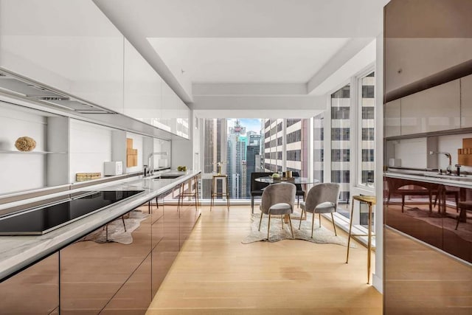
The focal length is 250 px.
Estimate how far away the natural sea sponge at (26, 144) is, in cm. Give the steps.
Edge pixels: (14, 144), (36, 144)
Physical size ≈ 16.4 cm
Size in the image = 36 - 14 = 22 px
Distance from the camera = focal length · physical size / size in the image = 250 · 16.4 / 22 = 186.4 cm
